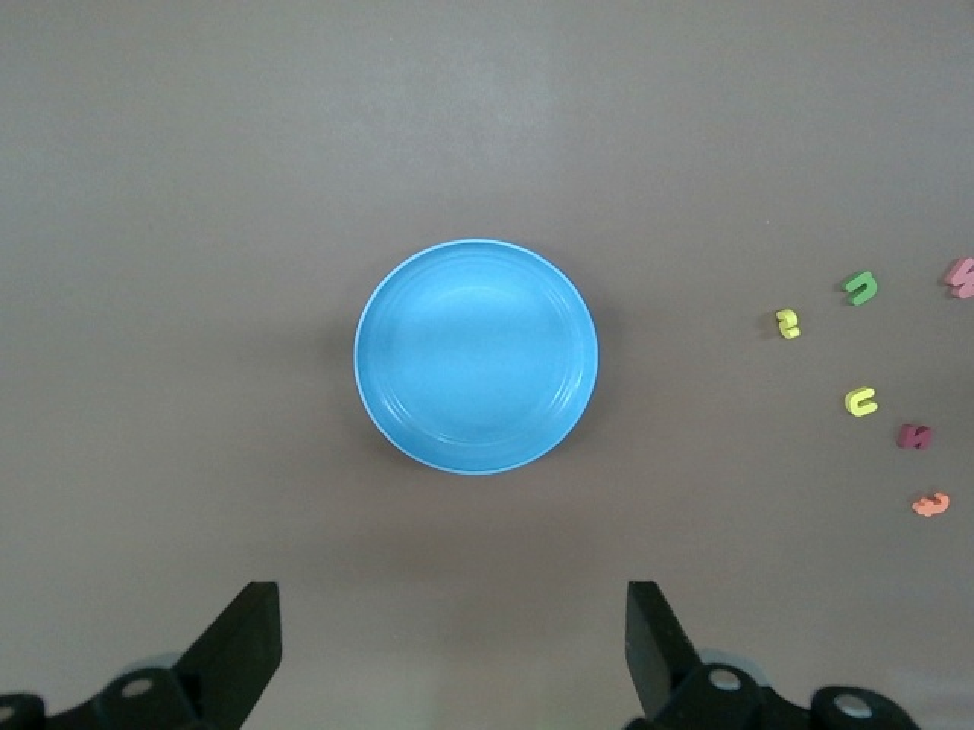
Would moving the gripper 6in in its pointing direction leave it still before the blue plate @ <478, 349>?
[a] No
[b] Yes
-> b
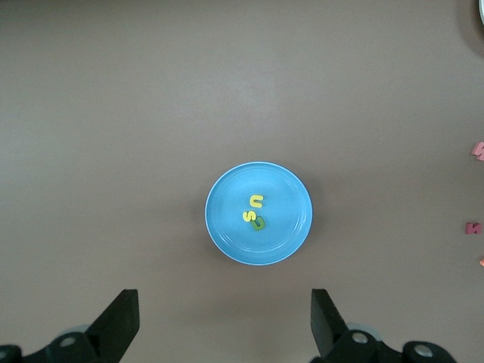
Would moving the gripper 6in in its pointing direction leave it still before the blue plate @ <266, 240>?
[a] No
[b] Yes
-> b
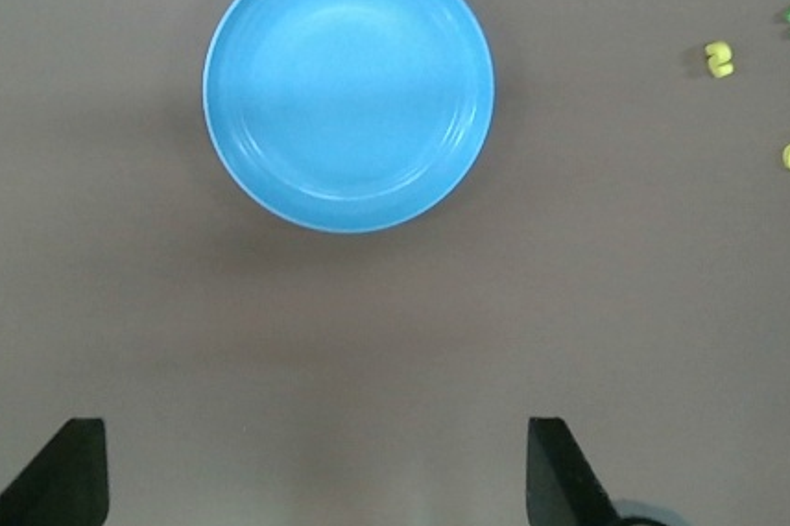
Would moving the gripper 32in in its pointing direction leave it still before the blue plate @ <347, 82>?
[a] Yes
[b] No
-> b
